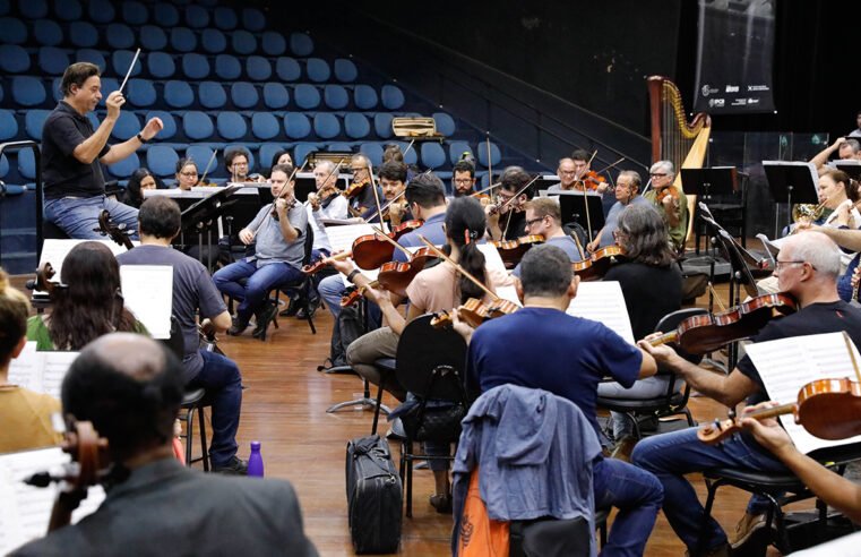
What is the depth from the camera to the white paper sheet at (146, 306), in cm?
415.2
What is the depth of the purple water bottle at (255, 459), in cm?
452.0
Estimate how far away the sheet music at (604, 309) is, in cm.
423.0
